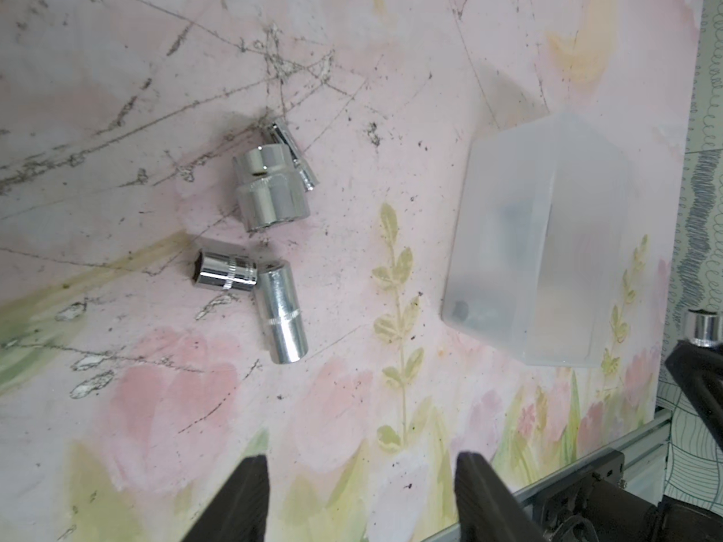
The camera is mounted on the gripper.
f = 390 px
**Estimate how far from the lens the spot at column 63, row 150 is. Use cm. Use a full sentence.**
The range from the camera to the spot at column 63, row 150 is 14.7 cm.

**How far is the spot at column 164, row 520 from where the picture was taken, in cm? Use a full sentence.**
The distance from the camera to the spot at column 164, row 520 is 18.6 cm.

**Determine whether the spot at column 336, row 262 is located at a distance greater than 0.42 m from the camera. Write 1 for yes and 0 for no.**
0

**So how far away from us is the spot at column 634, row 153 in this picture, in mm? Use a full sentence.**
The estimated depth of the spot at column 634, row 153 from the camera is 463 mm.

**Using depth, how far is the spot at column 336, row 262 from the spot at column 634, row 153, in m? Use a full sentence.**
The segment joining the spot at column 336, row 262 and the spot at column 634, row 153 has a length of 0.435 m.

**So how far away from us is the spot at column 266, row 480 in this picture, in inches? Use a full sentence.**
The estimated depth of the spot at column 266, row 480 from the camera is 3.7 in.

